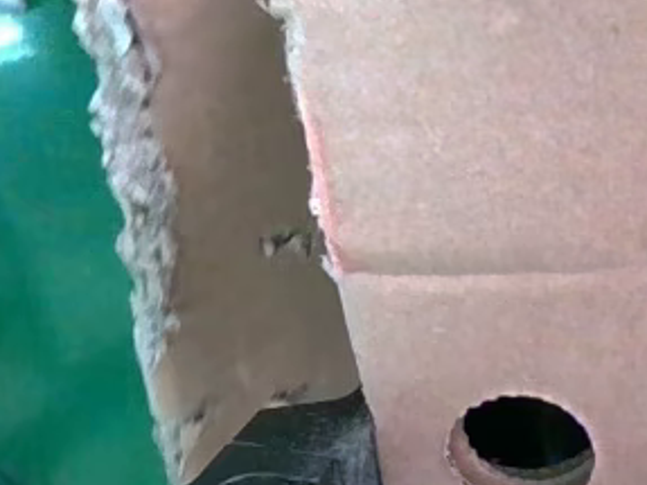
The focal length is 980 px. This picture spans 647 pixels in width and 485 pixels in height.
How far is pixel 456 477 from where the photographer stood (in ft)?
0.471

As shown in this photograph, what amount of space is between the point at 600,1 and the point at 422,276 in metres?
0.042

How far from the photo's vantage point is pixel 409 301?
135mm

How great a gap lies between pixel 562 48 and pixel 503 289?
3.3 centimetres

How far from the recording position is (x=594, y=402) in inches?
5.21

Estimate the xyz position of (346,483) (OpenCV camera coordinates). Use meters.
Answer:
(0.003, 0.034, 0.136)

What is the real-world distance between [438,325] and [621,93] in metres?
0.040

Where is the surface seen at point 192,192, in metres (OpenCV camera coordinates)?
(-0.037, -0.014, 0.308)

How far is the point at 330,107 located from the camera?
5.05 inches

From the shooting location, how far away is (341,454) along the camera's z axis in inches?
5.36

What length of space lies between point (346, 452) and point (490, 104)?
0.170ft

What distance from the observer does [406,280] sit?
5.28 inches

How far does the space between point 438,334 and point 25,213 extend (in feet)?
1.787

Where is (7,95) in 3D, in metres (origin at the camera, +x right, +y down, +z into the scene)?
(-0.174, -0.081, 0.610)

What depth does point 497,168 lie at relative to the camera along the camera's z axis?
125 mm

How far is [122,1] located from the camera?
27.5 centimetres

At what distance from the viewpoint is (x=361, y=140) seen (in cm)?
12.9
